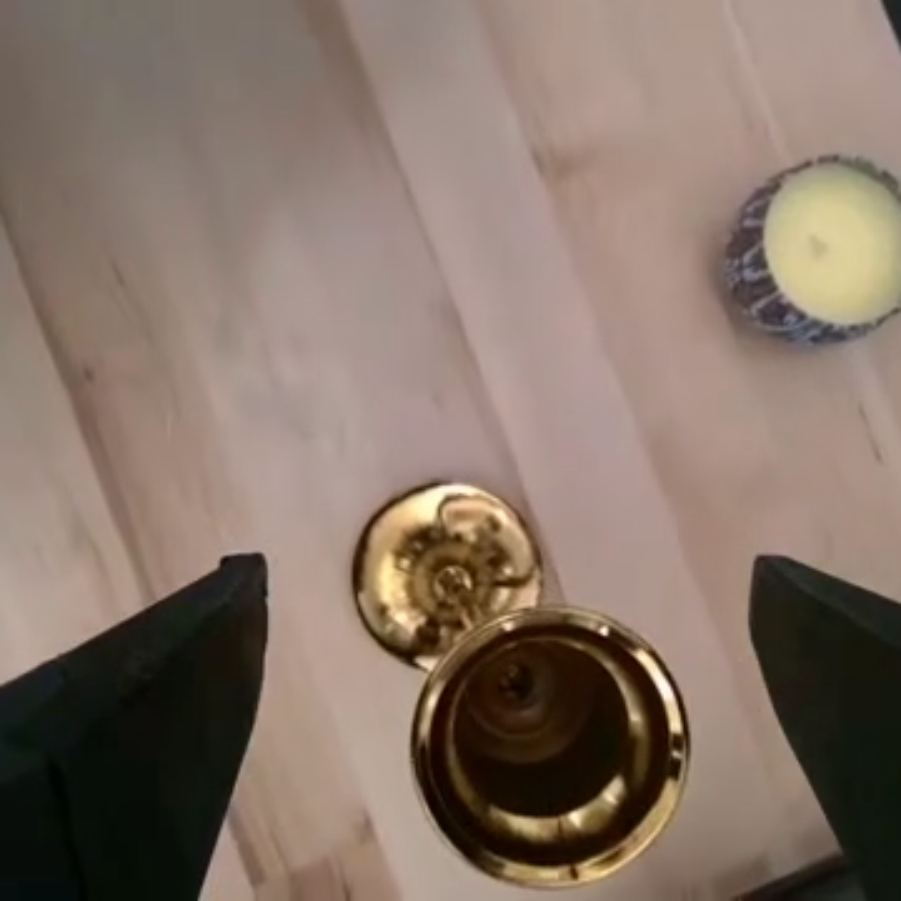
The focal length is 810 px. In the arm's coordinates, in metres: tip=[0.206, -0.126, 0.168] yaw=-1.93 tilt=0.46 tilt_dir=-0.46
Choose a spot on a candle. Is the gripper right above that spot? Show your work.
Candle: pixel (829, 239)
Spot straight below the gripper: (519, 600)
Gap right in the picture ~ 0.127 m
Gap up in the picture ~ 0.111 m
Picture right, in the arm's axes = (cos(yaw), sin(yaw)) = (cos(-1.93), sin(-1.93)) = (-0.352, -0.936)
Picture up, in the arm's axes = (-sin(yaw), cos(yaw)) = (0.936, -0.352)
Move = gap right * picture right + gap up * picture up = 0.127 * (-0.352, -0.936) + 0.111 * (0.936, -0.352) = (0.059, -0.158) m
Goal = tip + move = (0.206, -0.126) + (0.059, -0.158) = (0.265, -0.284) m
Length of the move = sqrt(0.059**2 + (-0.158)**2) = 0.169 m
Lined up (within 0.02 m)? 0.169 >= 0.02, so no
